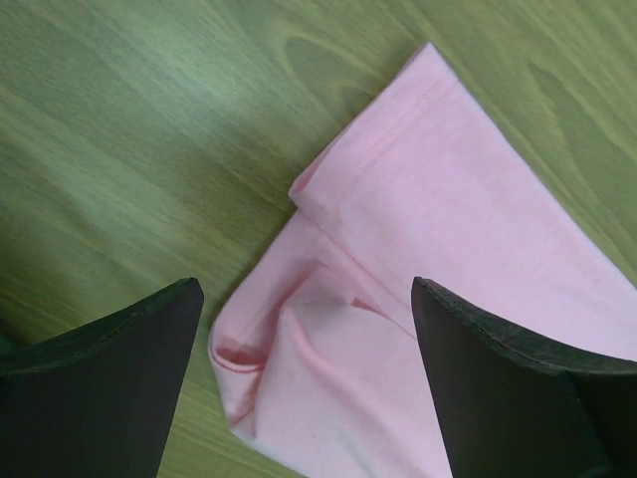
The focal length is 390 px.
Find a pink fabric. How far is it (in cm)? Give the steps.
Pixel: (421, 191)
Edge pixels: (245, 441), (545, 190)
Apparent size = √((545 − 245)² + (441 − 190)²) = 391 px
Real size ≈ 22.7 cm
Distance from the camera = focal length × real size / apparent size = 390 × 22.7 / 391 = 22.6 cm
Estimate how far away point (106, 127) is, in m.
0.172
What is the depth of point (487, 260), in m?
0.228
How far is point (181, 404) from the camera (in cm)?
21.3
